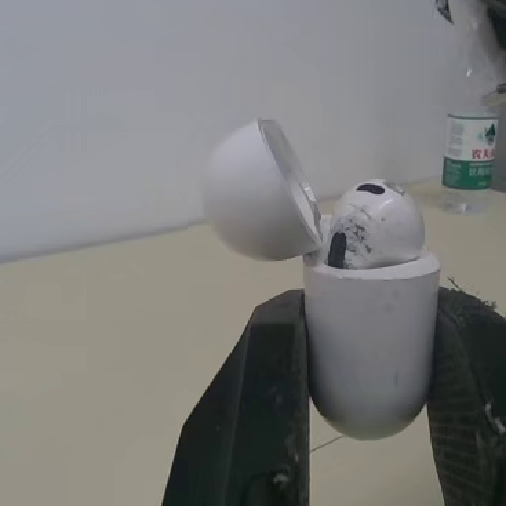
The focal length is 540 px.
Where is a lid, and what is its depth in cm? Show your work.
Pixel: (259, 204)
Opposite edges: (226, 138), (287, 258)
Size in the image = √((287 − 226)² + (258 − 138)²) = 135 px
Physical size ≈ 1.9 cm
Distance = focal length × physical size ÷ size in the image = 540 × 1.9 ÷ 135 = 7.6 cm
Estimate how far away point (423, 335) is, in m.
0.081
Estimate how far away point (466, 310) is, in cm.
8.0
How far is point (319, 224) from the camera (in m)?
0.080
